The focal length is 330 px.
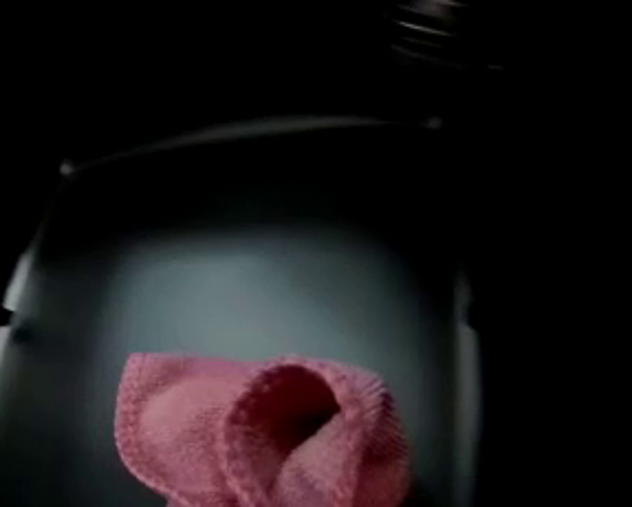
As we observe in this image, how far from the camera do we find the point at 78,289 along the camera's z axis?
7.14 inches

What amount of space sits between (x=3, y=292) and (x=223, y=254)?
0.543 feet

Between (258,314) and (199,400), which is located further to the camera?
(258,314)

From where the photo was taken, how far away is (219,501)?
2.83 inches

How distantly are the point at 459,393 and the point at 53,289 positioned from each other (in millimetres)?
244

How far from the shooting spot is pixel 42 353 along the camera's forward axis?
16.0cm

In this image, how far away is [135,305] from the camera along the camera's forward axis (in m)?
0.17

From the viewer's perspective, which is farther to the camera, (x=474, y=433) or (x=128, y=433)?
(x=474, y=433)

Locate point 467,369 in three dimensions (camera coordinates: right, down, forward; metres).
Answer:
(0.067, 0.047, 0.133)

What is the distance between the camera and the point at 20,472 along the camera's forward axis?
0.12m

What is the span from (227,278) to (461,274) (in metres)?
0.12

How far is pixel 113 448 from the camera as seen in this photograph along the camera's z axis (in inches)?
5.10

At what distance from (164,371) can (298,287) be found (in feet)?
0.27

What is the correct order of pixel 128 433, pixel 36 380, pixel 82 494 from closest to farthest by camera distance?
pixel 128 433 < pixel 82 494 < pixel 36 380

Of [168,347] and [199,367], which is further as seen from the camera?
[168,347]

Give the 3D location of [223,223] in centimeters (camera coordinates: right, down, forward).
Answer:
(-5.3, -1.8, 19.3)

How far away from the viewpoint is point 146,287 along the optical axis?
0.18 meters

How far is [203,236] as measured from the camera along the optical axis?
0.622 ft

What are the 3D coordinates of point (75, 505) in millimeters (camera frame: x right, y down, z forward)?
(-127, 123, 112)

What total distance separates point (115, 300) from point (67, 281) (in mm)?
47

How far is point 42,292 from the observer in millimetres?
184

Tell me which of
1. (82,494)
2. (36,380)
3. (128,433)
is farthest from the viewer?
(36,380)

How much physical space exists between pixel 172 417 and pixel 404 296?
0.12 metres
